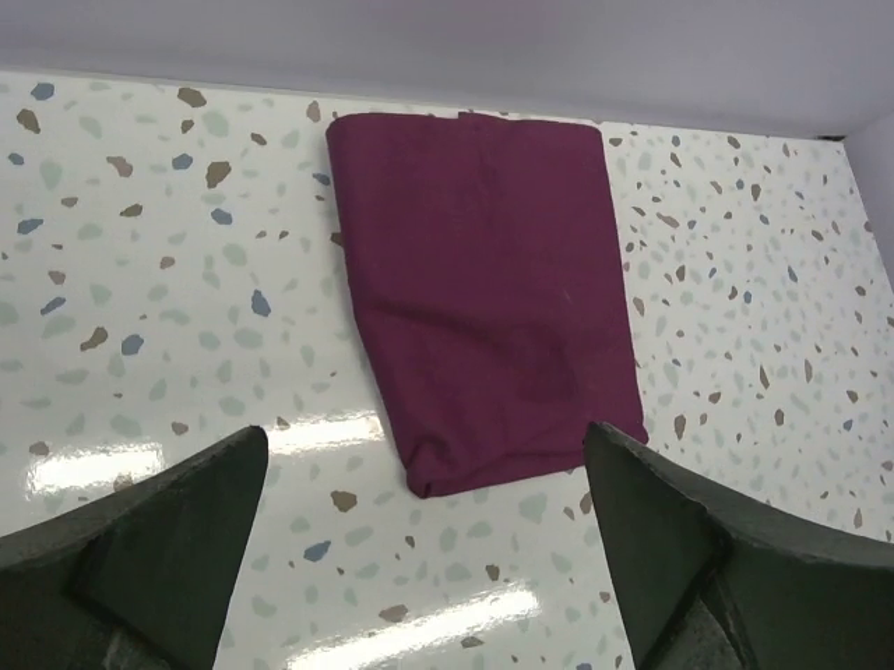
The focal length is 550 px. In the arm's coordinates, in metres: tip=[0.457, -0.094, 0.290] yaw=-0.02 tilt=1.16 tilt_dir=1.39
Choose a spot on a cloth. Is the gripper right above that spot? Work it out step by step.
Cloth: at (482, 254)
Spot straight below the gripper: (308, 474)
Error right in the image: about 0.122 m
Error up in the image: about 0.179 m
Image right, in the arm's axes = (cos(yaw), sin(yaw)) = (cos(-0.02), sin(-0.02)) = (1.000, -0.020)
Image up, in the arm's axes = (-sin(yaw), cos(yaw)) = (0.020, 1.000)
Move = error right * image right + error up * image up = 0.122 * (1.000, -0.020) + 0.179 * (0.020, 1.000) = (0.126, 0.177) m
Goal = tip + move = (0.457, -0.094) + (0.126, 0.177) = (0.583, 0.083) m
Distance to move = sqrt(0.126^2 + 0.177^2) = 0.217 m
Lined up (within 0.02 m)? 0.217 >= 0.02, so no
